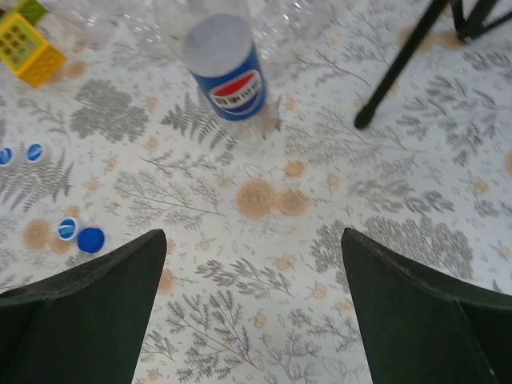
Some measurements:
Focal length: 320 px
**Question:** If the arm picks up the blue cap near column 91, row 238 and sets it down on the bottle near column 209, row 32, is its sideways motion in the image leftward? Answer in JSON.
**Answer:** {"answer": "no"}

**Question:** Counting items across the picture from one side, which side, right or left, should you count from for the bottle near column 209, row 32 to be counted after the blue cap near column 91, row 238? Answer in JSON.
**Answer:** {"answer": "left"}

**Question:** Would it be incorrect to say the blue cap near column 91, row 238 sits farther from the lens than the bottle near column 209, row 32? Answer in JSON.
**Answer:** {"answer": "no"}

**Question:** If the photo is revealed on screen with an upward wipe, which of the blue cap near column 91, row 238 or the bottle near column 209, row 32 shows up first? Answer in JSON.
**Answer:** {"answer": "the blue cap"}

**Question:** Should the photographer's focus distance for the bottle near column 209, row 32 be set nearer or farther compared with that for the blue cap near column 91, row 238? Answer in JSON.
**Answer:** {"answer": "nearer"}

